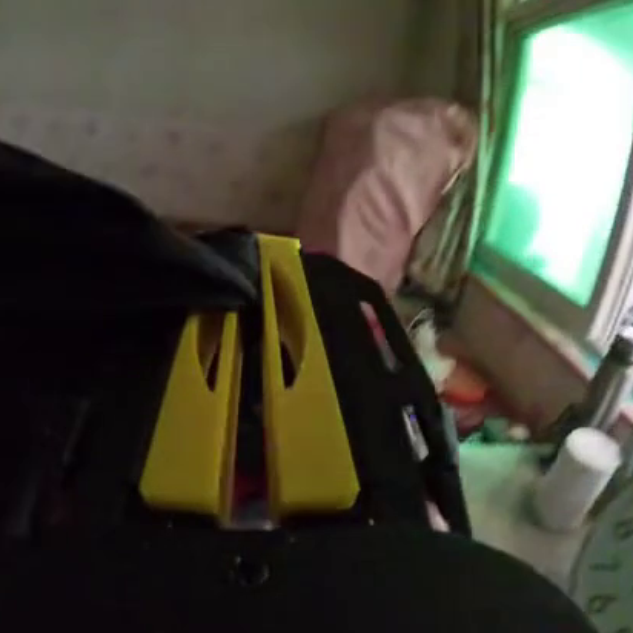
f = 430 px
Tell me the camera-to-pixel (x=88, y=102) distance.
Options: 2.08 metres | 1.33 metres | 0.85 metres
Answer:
2.08 metres
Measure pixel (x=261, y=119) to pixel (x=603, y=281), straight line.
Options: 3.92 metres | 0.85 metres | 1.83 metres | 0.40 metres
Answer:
1.83 metres
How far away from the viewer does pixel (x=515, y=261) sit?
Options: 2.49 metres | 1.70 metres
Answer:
1.70 metres
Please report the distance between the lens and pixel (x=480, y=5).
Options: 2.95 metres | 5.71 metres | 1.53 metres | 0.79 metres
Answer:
1.53 metres
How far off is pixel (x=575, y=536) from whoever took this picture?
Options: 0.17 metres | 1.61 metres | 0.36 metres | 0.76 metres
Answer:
0.76 metres
